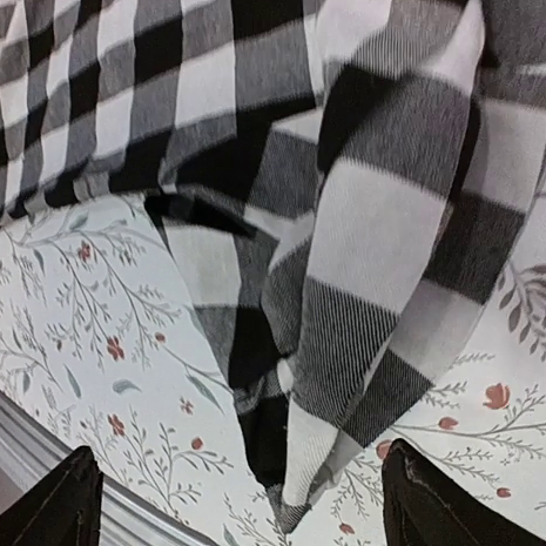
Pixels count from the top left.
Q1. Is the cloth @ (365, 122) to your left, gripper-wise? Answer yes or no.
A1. no

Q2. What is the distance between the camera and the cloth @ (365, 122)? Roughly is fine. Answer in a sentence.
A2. From where the picture was taken, the cloth @ (365, 122) is about 120 mm away.

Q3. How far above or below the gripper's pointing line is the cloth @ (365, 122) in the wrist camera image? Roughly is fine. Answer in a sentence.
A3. In the tool frame, the up-or-down offset from the tool line to the cloth @ (365, 122) is 77 mm up.

